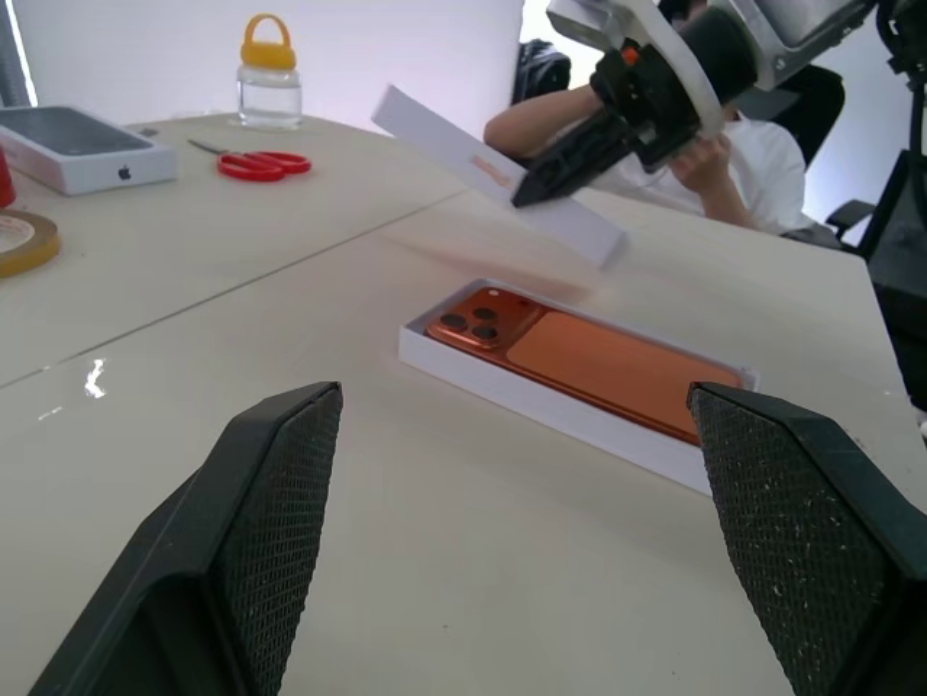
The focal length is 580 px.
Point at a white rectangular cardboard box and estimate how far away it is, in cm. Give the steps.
Pixel: (565, 221)
Edges: (379, 105), (617, 254)
Apparent size = sqrt((617 - 379)^2 + (254 - 105)^2) = 281 px
True size: about 18.7 cm
Distance from the camera = focal length * true size / apparent size = 580 * 18.7 / 281 = 38.6 cm
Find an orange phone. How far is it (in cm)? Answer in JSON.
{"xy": [577, 347], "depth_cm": 31.2}
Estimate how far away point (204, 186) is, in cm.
51.8
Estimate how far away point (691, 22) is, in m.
0.295
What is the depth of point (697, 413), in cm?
10.1
